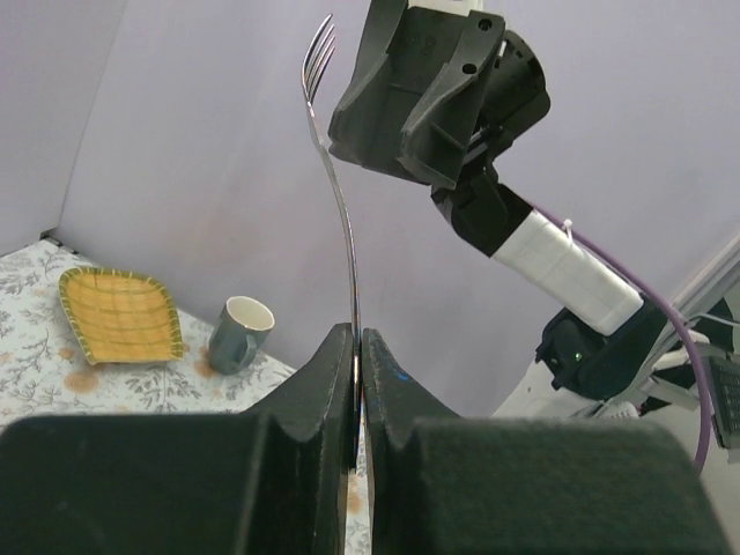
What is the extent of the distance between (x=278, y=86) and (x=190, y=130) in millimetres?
167

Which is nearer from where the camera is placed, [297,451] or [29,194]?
[297,451]

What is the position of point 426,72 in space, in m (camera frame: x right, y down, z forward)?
(0.039, -0.127, 0.273)

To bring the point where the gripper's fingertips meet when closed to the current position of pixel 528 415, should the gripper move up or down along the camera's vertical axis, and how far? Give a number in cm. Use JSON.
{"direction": "down", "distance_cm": 14.0}

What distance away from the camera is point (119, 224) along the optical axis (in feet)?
2.700

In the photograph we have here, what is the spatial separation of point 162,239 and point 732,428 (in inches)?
37.37

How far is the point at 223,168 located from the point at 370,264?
0.302 m

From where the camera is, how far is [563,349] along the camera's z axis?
1.631 ft

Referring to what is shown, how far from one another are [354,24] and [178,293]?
0.560 m

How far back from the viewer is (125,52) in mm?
715

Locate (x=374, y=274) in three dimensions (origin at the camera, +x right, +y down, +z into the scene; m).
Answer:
(0.024, -0.013, 0.822)

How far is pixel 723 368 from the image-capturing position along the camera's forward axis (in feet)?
2.291

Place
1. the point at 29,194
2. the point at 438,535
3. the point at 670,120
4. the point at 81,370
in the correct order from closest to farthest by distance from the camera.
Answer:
the point at 438,535 → the point at 81,370 → the point at 670,120 → the point at 29,194

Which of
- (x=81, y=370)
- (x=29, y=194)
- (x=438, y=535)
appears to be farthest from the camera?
(x=29, y=194)

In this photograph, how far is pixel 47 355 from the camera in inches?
23.53

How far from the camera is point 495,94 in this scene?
33.7 centimetres

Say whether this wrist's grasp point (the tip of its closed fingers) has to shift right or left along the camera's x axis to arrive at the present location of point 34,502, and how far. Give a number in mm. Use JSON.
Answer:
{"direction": "left", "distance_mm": 20}

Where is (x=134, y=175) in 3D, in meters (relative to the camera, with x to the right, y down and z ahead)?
(-0.395, -0.186, 0.787)

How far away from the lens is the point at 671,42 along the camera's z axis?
0.627 meters

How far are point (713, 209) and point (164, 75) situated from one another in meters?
0.899

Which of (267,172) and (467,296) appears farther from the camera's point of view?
(467,296)

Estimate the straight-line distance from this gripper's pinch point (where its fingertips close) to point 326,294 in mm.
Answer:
696

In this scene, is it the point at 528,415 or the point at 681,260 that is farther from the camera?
the point at 681,260

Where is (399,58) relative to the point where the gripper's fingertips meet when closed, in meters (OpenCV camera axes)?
(0.025, -0.152, 0.122)

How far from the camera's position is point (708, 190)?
695 millimetres

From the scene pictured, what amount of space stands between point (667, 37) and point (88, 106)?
2.915 ft

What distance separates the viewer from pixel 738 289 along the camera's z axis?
0.767 m
